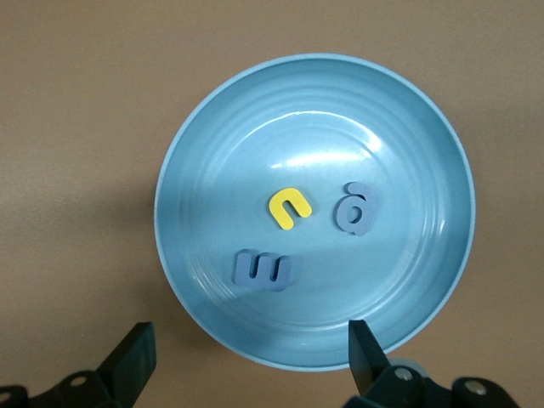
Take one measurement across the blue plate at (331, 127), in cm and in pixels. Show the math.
Physical size ≈ 19.4 cm
Edges: (162, 265), (466, 157)
Size in the image = √((466 - 162)² + (265 - 157)²) = 323 px
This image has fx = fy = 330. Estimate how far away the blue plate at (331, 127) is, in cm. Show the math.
Depth = focal length × physical size / size in the image = 330 × 19.4 / 323 = 19.8 cm
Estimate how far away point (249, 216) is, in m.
0.22
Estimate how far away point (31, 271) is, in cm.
22.4
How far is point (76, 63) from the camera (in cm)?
21.0
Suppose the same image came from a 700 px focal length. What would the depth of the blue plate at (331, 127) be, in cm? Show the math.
Depth = focal length × physical size / size in the image = 700 × 19.4 / 323 = 42.0 cm
